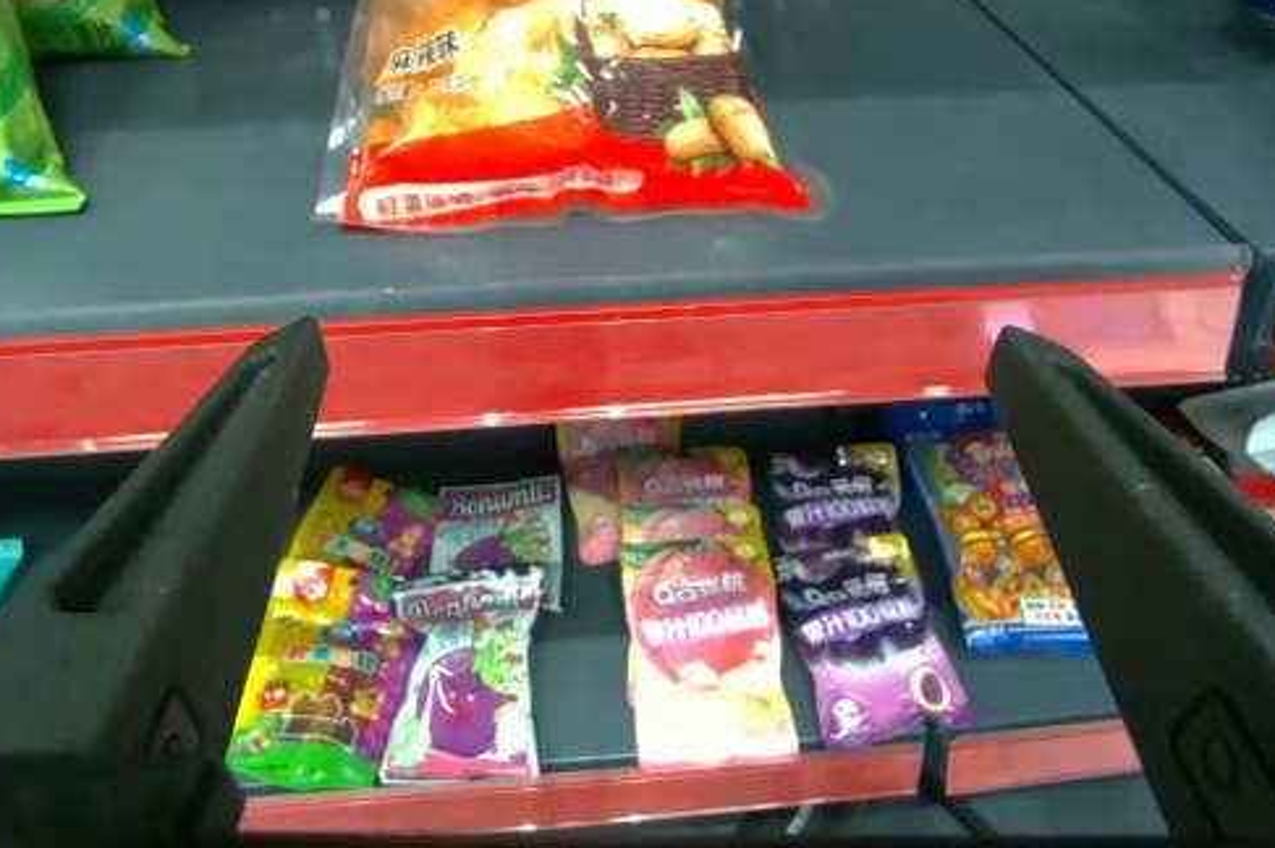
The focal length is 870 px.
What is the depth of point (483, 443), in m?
0.785
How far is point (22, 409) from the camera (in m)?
0.294
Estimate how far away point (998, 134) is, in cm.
38.7
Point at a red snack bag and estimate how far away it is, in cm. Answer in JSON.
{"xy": [558, 66], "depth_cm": 31.1}
